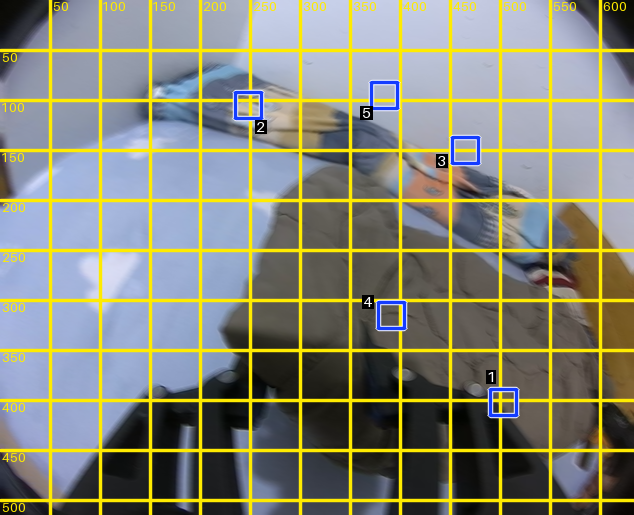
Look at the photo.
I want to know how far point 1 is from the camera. 5.5 inches
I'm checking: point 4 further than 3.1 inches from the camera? Yep
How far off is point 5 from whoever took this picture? 33.1 inches
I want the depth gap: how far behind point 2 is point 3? 12.1 inches
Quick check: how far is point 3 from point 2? 37.3 inches
